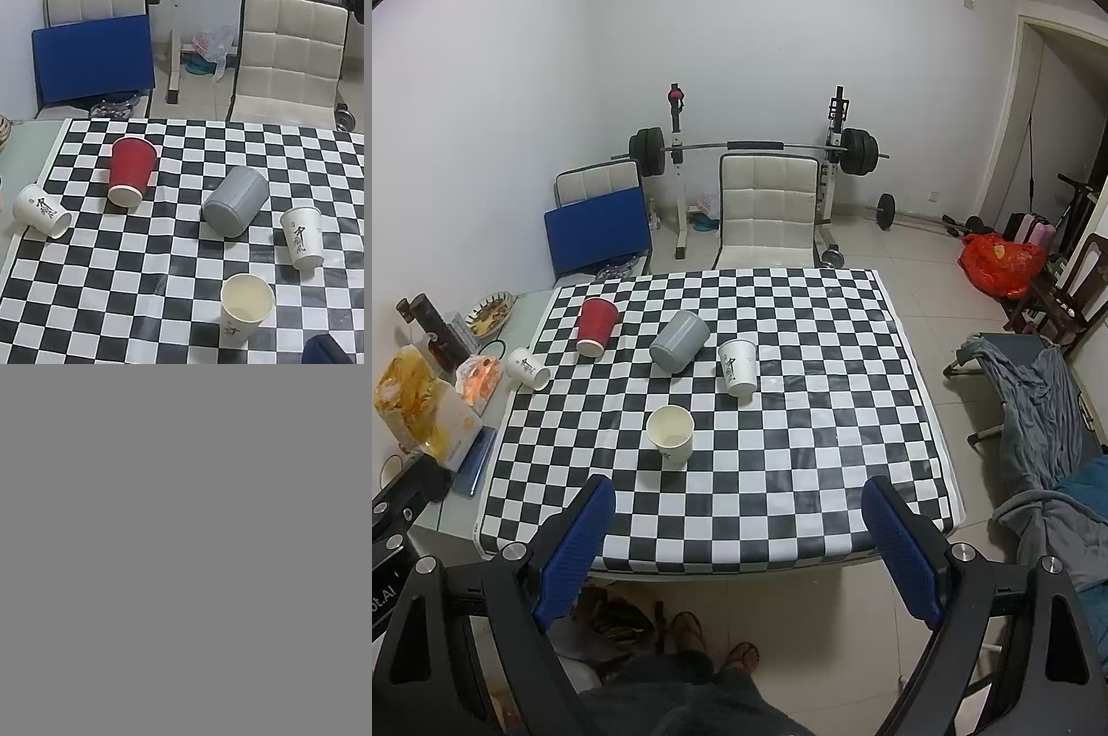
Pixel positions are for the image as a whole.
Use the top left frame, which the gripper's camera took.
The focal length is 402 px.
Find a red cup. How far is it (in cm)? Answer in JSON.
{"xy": [130, 171], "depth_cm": 70.9}
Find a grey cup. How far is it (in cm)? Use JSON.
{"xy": [235, 199], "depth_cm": 63.7}
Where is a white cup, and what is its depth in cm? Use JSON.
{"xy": [42, 210], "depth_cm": 67.2}
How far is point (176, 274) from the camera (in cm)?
64.2
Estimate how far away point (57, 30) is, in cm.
133.4
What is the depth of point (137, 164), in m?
0.717
